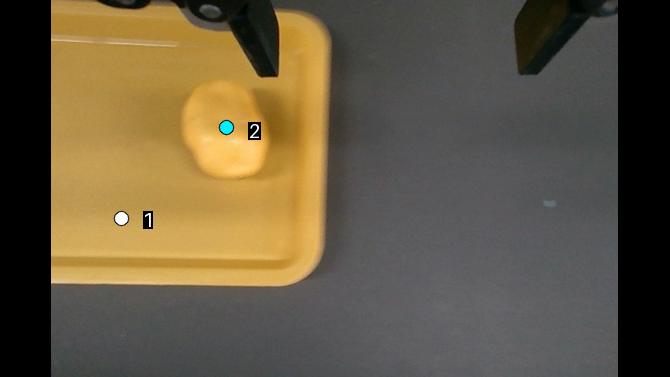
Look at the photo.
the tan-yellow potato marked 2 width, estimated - 69 mm
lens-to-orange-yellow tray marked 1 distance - 368 mm
